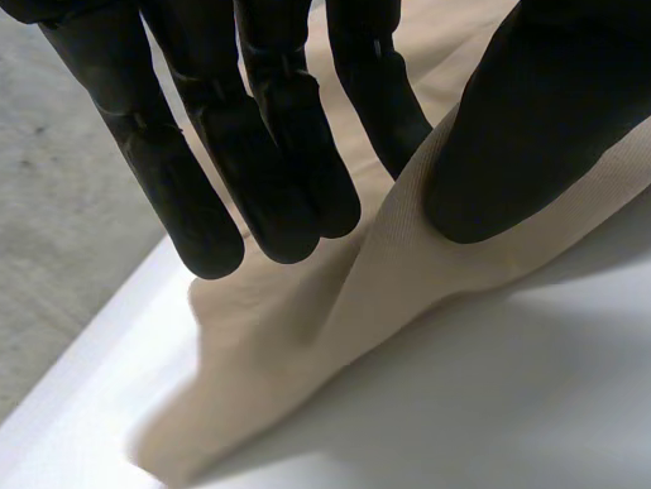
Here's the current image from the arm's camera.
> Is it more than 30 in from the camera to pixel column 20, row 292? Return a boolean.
False
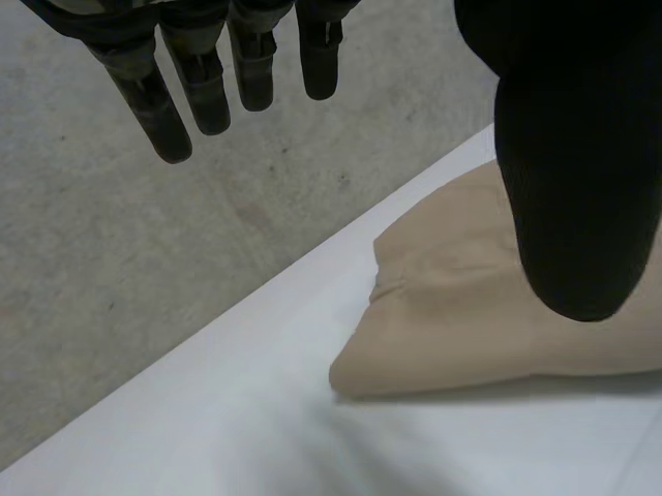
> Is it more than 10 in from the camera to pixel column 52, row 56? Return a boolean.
True
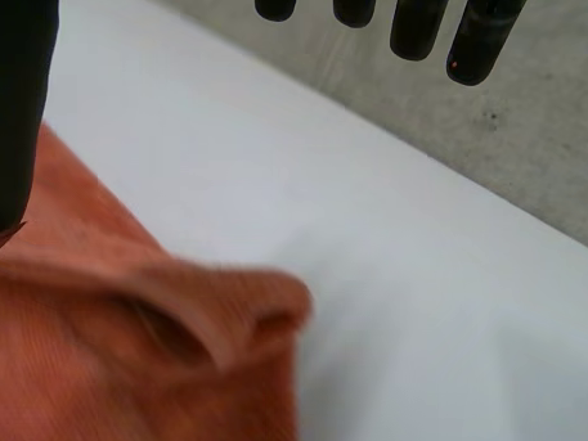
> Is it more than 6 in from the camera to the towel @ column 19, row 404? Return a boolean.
True
